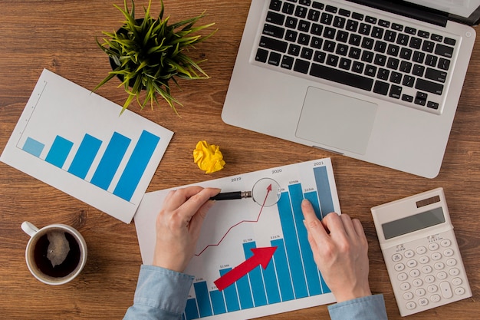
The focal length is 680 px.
Operator: Find the real distance, not the image one, between the white coffee cup at [54, 252] and the white calculator at [420, 252].
Robot: approximately 52.3 centimetres
Operator: Depth to the white coffee cup, please.
Robot: approximately 97.7 centimetres
Operator: Calculate the distance from the surface at [8, 268] to the laptop key at [341, 77].
Robot: approximately 56.1 centimetres
